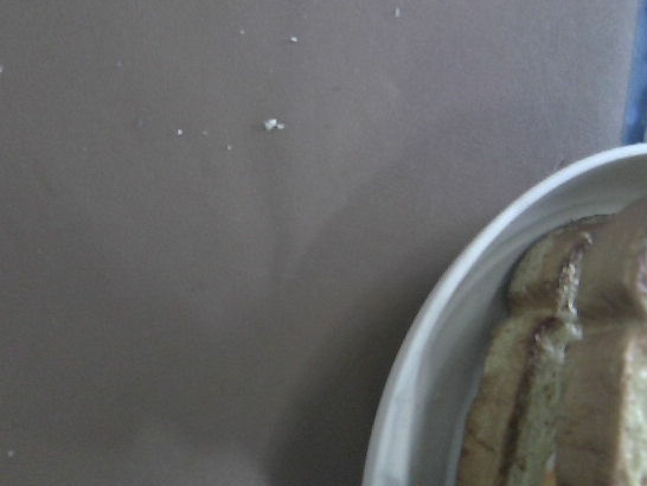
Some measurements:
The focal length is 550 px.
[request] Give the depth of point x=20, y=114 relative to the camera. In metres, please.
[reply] 0.140
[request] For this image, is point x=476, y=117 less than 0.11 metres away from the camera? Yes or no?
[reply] No.
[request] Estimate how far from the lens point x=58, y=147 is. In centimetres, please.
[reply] 14.3
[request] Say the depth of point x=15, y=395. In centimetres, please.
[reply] 14.5
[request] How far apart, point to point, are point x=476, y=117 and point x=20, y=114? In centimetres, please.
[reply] 12.9
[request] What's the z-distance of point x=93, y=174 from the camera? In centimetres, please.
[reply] 14.6
